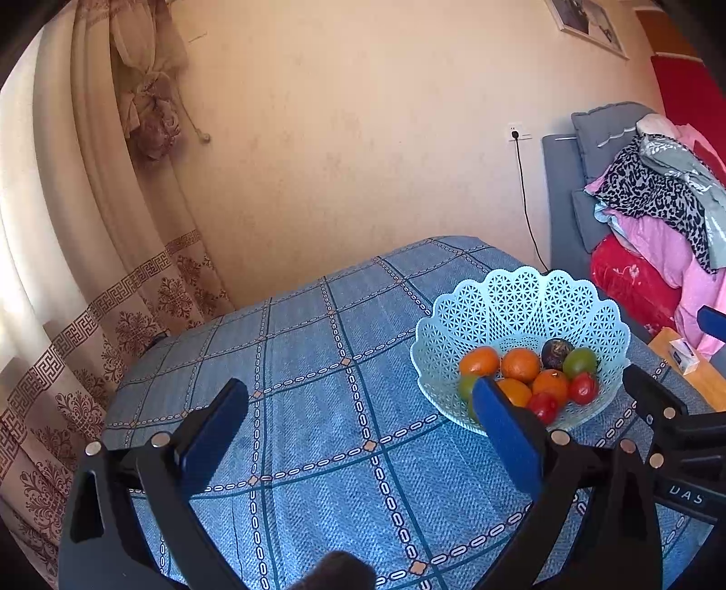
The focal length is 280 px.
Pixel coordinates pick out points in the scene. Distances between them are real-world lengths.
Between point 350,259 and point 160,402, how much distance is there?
95.0cm

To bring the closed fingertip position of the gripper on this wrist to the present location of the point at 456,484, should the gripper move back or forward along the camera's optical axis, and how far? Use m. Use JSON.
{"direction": "forward", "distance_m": 0.048}

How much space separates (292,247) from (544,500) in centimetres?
115.8

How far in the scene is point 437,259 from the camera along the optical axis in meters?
0.495

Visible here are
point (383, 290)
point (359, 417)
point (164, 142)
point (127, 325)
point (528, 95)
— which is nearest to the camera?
point (359, 417)

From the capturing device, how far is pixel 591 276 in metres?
1.036

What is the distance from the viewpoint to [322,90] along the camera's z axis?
2.812ft

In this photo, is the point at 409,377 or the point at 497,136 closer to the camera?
the point at 409,377

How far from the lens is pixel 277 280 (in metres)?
1.168

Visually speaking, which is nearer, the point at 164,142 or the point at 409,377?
the point at 409,377

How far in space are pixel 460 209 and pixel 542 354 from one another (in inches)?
42.73

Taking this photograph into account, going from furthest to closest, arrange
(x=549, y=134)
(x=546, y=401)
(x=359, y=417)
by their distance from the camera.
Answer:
(x=549, y=134), (x=359, y=417), (x=546, y=401)

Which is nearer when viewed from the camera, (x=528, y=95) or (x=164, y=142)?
(x=164, y=142)

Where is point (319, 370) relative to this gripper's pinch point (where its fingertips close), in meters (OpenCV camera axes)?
(-0.051, 0.055, 0.215)

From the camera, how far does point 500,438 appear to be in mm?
79

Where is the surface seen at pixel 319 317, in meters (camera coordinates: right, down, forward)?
(-0.066, 0.029, 0.452)

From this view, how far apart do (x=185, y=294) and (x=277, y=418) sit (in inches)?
25.03

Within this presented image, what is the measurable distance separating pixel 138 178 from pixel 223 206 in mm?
391

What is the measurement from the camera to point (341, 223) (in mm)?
1113

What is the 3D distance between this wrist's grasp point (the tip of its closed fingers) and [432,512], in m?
0.146

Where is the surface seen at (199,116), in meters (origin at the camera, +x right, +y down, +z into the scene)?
(-0.645, -0.737, 0.800)

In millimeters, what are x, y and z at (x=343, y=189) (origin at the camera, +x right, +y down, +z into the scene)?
(-65, -444, 1053)

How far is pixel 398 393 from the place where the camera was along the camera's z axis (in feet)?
0.920

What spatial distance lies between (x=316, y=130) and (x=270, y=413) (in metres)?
1.015

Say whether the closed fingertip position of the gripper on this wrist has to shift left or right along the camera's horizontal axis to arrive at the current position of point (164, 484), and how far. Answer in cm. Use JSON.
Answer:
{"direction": "left", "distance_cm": 4.8}

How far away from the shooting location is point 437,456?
0.678 feet

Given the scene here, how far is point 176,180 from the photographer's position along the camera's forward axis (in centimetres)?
85.5
